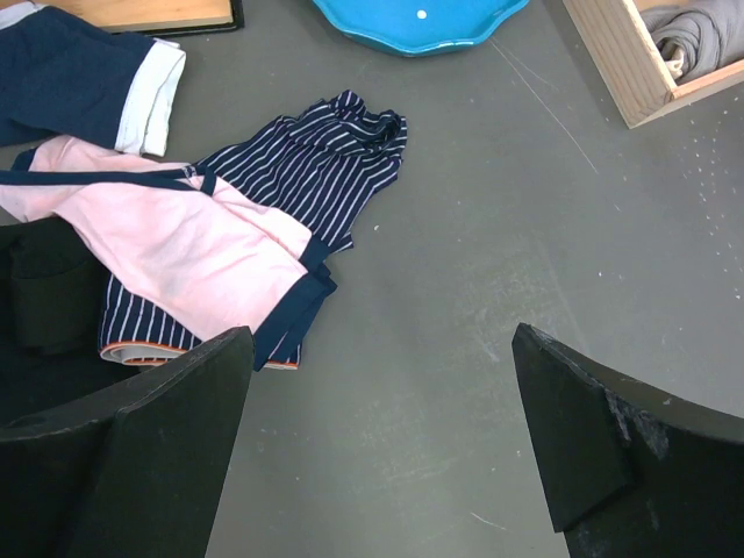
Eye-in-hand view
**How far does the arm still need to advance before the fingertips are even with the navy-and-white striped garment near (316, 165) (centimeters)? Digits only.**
17.2

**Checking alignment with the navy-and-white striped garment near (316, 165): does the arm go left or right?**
left

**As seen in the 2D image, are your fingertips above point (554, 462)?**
yes

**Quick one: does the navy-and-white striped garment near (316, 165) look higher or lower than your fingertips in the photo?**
higher

